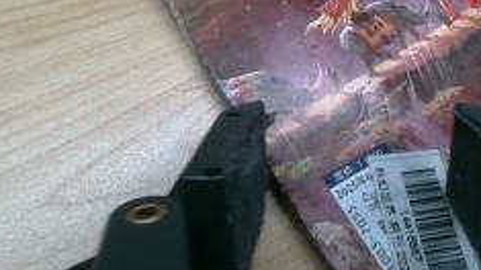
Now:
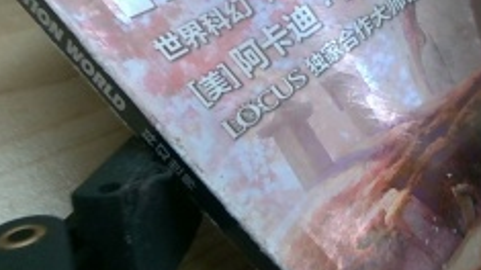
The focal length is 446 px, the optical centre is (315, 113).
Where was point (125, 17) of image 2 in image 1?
out of view
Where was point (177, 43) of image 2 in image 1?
out of view
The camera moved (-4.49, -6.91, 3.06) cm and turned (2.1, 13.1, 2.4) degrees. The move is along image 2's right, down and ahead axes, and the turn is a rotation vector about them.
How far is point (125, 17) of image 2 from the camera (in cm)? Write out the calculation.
Match in image 1: out of view, so can't triangulate
Estimated depth: about 6.9 cm
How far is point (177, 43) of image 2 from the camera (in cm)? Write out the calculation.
Match in image 1: out of view, so can't triangulate
Estimated depth: about 7.2 cm
